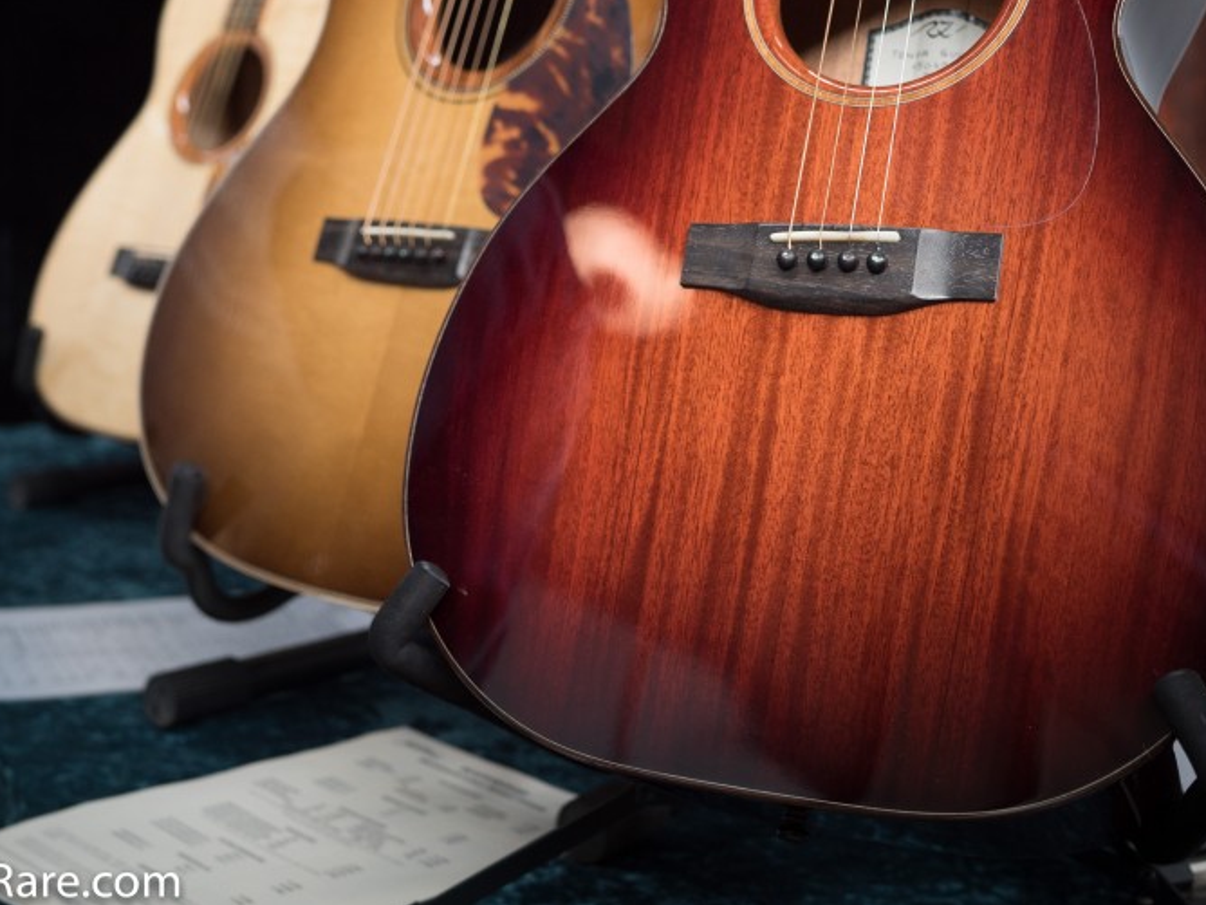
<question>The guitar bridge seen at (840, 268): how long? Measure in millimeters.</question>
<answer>140</answer>
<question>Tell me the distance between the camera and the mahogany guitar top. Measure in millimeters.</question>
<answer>903</answer>
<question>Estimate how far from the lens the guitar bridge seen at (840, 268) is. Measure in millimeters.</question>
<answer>923</answer>
